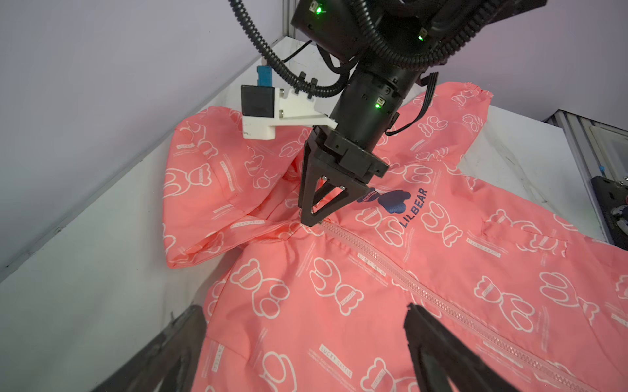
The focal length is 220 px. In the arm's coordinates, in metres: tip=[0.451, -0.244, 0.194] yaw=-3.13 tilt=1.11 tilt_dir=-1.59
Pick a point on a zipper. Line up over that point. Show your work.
Zipper: at (408, 281)
Spot straight below the gripper: (302, 346)
Gap right in the image ~ 0.134 m
Gap up in the image ~ 0.065 m
Image right, in the arm's axes = (cos(yaw), sin(yaw)) = (cos(-3.13), sin(-3.13)) = (-1.000, -0.012)
Image up, in the arm's axes = (-sin(yaw), cos(yaw)) = (0.012, -1.000)
Move = gap right * image right + gap up * image up = 0.134 * (-1.000, -0.012) + 0.065 * (0.012, -1.000) = (-0.133, -0.067) m
New position = tip + move = (0.451, -0.244) + (-0.133, -0.067) = (0.318, -0.311) m
Length of the move = sqrt((-0.133)**2 + (-0.067)**2) = 0.149 m
Lined up already (within 0.02 m)? 0.149 >= 0.02, so no
